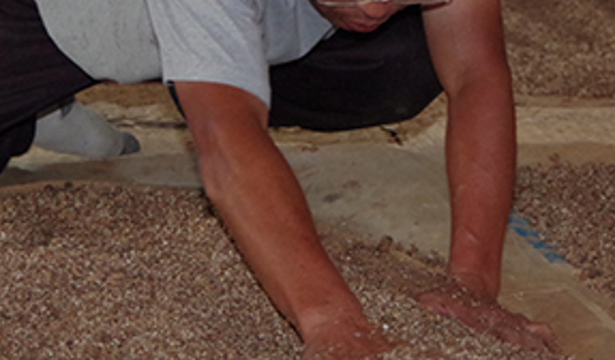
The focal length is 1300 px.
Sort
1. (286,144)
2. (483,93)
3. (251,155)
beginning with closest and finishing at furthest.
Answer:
(251,155), (483,93), (286,144)

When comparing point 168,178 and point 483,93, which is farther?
point 168,178

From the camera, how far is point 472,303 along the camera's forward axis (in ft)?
6.59

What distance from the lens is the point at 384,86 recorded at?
2532mm

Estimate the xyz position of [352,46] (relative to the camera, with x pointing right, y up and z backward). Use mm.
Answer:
(85, 254, -2456)

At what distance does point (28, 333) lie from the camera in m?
1.99

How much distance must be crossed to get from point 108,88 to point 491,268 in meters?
1.63

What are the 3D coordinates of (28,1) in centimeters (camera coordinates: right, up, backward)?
(-49, 32, -233)

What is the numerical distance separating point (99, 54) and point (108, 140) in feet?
2.10

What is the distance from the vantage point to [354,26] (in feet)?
6.28

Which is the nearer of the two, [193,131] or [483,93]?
[193,131]

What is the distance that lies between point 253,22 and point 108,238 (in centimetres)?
70

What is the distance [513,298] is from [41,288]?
790 millimetres

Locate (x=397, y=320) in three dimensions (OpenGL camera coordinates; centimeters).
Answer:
(14, -21, -195)

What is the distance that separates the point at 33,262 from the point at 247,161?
0.60 meters

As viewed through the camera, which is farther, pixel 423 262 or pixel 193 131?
pixel 423 262

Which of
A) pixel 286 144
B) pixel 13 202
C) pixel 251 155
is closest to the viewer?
pixel 251 155

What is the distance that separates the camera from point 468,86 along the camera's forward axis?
2.15 m

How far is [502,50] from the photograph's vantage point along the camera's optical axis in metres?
2.17

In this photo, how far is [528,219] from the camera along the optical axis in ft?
8.62

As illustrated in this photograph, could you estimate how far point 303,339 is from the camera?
5.77ft

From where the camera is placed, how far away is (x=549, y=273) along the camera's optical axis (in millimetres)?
2377

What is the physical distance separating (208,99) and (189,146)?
127 cm
